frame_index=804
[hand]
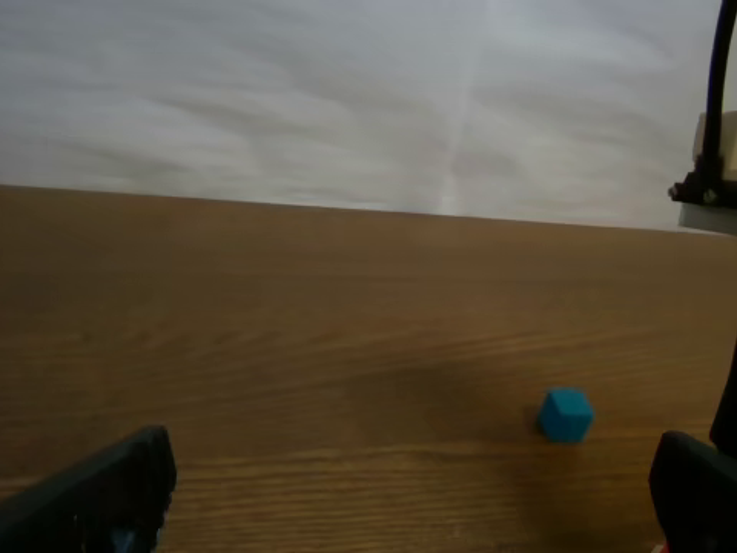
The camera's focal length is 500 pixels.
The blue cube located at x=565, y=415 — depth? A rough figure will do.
It's 14 inches away.
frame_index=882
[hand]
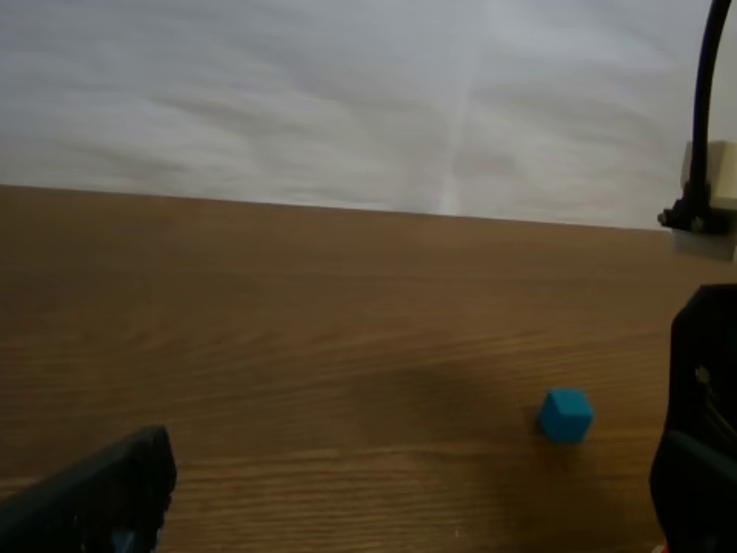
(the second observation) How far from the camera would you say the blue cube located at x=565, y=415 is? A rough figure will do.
The camera is 14 inches from the blue cube located at x=565, y=415.
